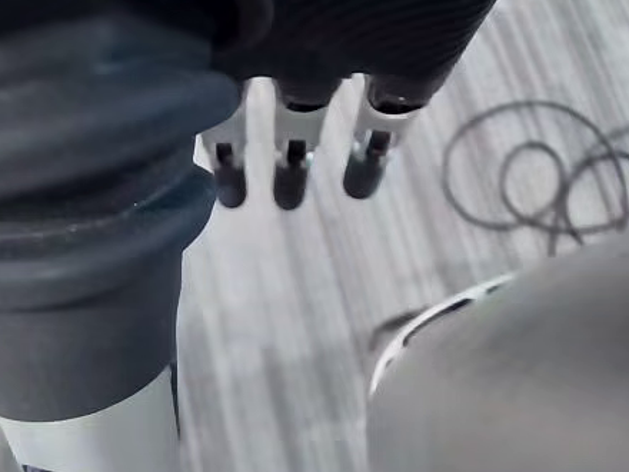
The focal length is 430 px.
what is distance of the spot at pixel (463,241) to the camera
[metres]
Approximately 0.58 m
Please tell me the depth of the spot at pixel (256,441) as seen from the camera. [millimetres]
Approximately 574 mm
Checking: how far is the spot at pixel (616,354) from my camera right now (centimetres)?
Approximately 13 cm
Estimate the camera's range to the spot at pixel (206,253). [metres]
Approximately 0.64 m
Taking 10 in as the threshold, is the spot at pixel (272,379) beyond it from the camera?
Yes
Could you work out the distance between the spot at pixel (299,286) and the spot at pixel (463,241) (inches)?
Approximately 9 in
